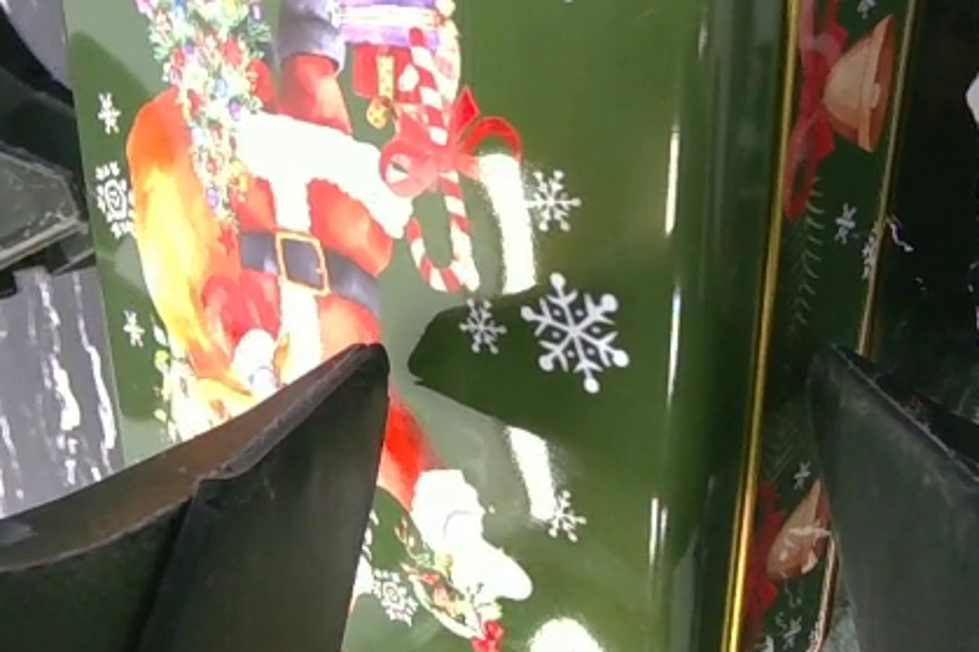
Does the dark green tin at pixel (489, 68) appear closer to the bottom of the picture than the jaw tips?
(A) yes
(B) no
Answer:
B
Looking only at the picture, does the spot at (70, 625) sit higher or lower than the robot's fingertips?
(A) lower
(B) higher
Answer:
A
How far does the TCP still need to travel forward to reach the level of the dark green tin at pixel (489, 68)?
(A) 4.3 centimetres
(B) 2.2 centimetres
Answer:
B
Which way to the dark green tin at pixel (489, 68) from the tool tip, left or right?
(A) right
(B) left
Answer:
B
